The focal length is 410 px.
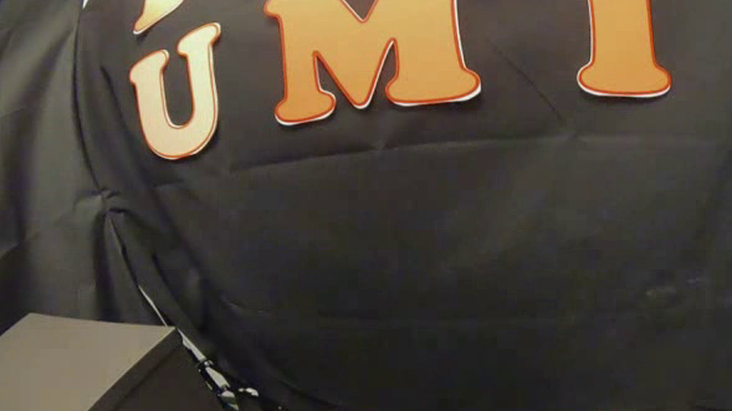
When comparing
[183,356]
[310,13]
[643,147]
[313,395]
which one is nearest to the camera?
[183,356]

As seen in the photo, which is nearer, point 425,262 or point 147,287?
point 425,262

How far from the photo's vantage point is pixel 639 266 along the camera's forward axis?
0.633 meters

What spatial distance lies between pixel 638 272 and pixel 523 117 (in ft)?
1.329

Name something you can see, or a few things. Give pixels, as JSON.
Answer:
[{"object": "grey box-like block", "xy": [42, 395]}]

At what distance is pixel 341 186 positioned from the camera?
80.5 cm

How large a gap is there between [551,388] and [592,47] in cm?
83.5

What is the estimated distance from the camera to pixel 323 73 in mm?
746

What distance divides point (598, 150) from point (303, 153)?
550 mm

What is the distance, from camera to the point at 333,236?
0.847 meters

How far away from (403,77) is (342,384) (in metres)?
0.869

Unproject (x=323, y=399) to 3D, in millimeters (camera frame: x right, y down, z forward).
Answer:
(-156, 625, 1061)

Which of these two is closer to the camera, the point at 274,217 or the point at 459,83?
the point at 459,83

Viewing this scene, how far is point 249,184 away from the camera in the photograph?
34.82 inches

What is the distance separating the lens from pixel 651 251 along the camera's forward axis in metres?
0.617

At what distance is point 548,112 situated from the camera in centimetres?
62.8

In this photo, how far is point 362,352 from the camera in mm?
932

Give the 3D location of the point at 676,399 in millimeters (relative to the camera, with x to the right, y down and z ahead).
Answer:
(727, 523, 657)
